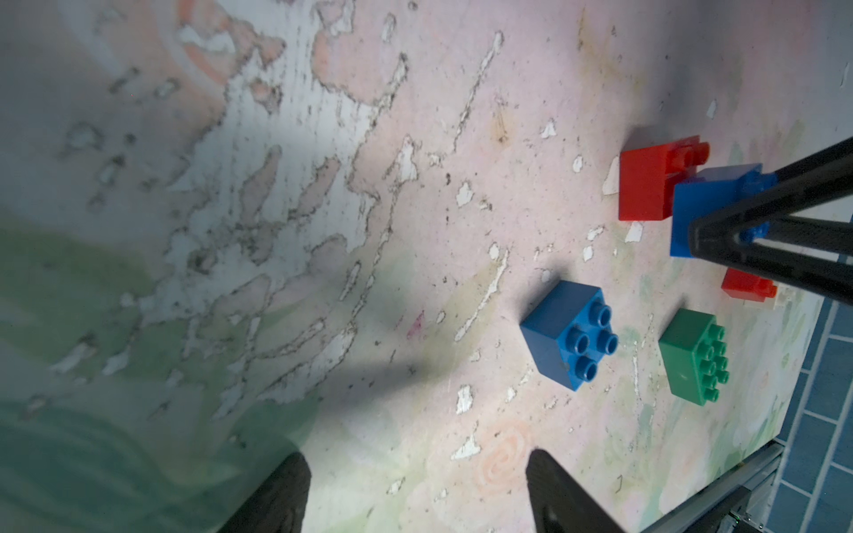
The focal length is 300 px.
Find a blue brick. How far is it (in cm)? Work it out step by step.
Position in the image: (567, 332)
Edge pixels: (540, 303), (600, 359)
Span in the image = √((600 - 540)² + (359 - 303)²) = 82 px
Physical span ≈ 3.6 cm
Distance = focal length · physical span / span in the image = 300 · 3.6 / 82 = 13.2 cm
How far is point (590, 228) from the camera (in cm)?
14.4
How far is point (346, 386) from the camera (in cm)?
9.8
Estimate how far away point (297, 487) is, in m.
0.084
